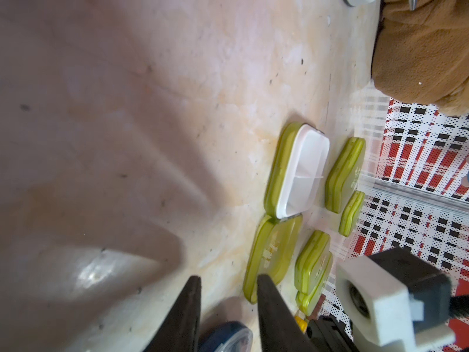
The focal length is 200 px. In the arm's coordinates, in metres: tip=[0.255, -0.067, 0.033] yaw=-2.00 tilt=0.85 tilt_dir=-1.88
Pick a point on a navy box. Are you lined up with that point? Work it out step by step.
Navy box: at (226, 336)
Spot straight below the gripper: (195, 259)
Offset right in the picture ≈ 0.013 m
Offset up in the picture ≈ -0.068 m
Picture right, in the arm's axes = (cos(yaw), sin(yaw)) = (cos(-2.00), sin(-2.00)) = (-0.416, -0.909)
Picture up, in the arm's axes = (-sin(yaw), cos(yaw)) = (0.909, -0.416)
Move = offset right × picture right + offset up × picture up = 0.013 × (-0.416, -0.909) + (-0.068) × (0.909, -0.416) = (-0.067, 0.016) m
New position = tip + move = (0.255, -0.067) + (-0.067, 0.016) = (0.188, -0.051) m
Length of the move = √((-0.067)² + 0.016²) = 0.069 m
Lined up (within 0.02 m)? 0.069 ≥ 0.02, so no
